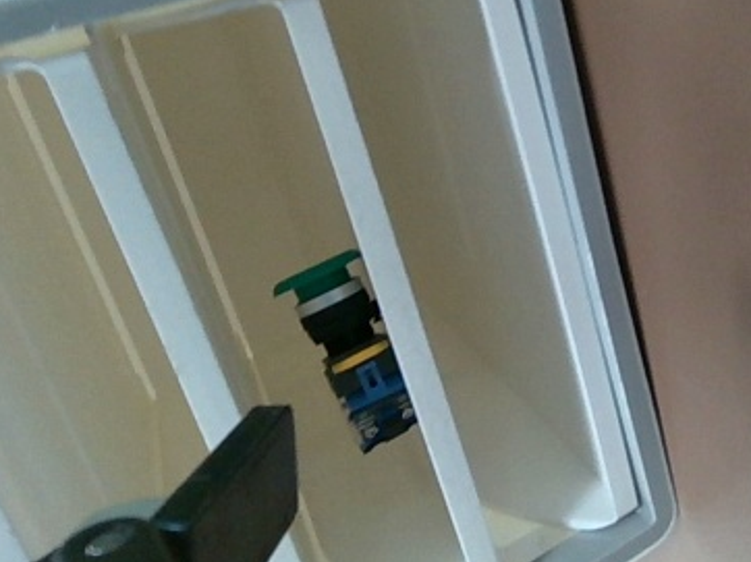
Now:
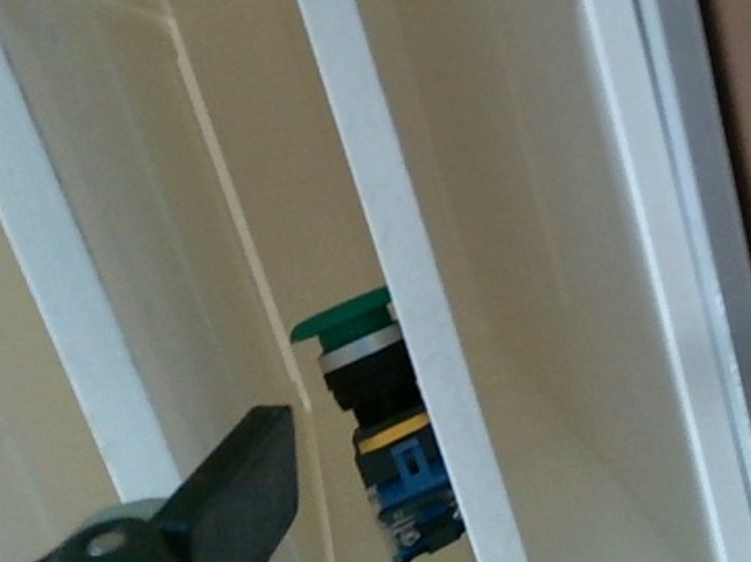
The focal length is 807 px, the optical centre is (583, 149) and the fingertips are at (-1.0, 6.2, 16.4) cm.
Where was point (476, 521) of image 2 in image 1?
[428, 427]
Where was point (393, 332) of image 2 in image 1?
[353, 286]
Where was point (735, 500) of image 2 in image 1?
[603, 397]
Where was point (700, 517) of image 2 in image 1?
[580, 412]
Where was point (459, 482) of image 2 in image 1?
[416, 399]
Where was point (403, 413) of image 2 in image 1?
[364, 344]
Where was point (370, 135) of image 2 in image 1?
[349, 152]
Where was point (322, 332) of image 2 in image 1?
[298, 288]
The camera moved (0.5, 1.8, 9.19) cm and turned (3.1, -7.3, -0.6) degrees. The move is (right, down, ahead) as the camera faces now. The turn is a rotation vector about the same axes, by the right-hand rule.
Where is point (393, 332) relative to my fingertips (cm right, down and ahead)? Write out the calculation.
In image 1: (353, 286)
Lens distortion: small
Corrected for the turn = (353, 286) rotated by (-3.1, 7.3, 0.6) degrees = (457, 325)
Shift in x = 457 - 393 = 64 px
Pixels from centre = 457 - 583 = -126 px
Depth = (focal length * move right - pixels from centre * move ahead) / shift = (807 * 0.5 - (-126) * 9.19) / 64 = (403.5 - (-1157.94)) / 64 = 1561.44 / 64 = 24.4 cm
Right of the camera = (x - centre x) * depth / focal length = (393 - 583) * 24.4 / 807 = -5.7 cm
Down from the camera = (y - centre y) * depth / focal length = (332 - 149) * 24.4 / 807 = 5.5 cm
Offset = (right, down, depth) - fingertips = (-5.7, 5.5, 24.4) - (-1.0, 6.2, 16.4) = (-4.7, -0.7, 8.0) cm
Between the fingers? no
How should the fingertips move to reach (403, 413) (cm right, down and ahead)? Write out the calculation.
In image 1: (364, 344)
Lens distortion: small
Corrected for the turn = (364, 344) rotated by (-3.1, 7.3, 0.6) degrees = (467, 383)
Shift in x = 467 - 403 = 64 px
Pixels from centre = 467 - 583 = -116 px
Depth = (focal length * move right - pixels from centre * move ahead) / shift = (807 * 0.5 - (-116) * 9.19) / 64 = (403.5 - (-1066.04)) / 64 = 1469.54 / 64 = 23.0 cm
Right of the camera = (x - centre x) * depth / focal length = (403 - 583) * 23.0 / 807 = -5.1 cm
Down from the camera = (y - centre y) * depth / focal length = (413 - 149) * 23.0 / 807 = 7.5 cm
Offset = (right, down, depth) - fingertips = (-5.1, 7.5, 23.0) - (-1.0, 6.2, 16.4) = (-4.1, 1.3, 6.6) cm
Between the fingers? no
